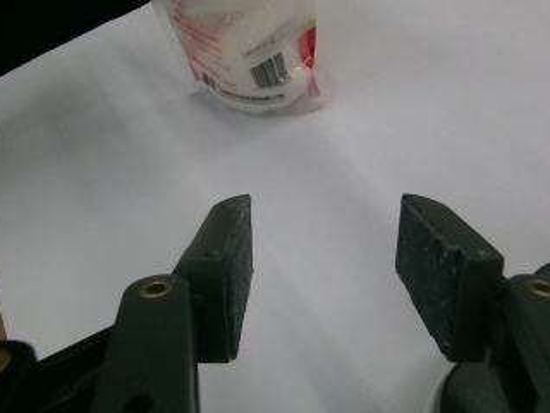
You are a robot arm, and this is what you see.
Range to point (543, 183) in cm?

20.9 centimetres.

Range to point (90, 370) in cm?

6.5 centimetres.

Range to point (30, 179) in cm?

31.4 centimetres.

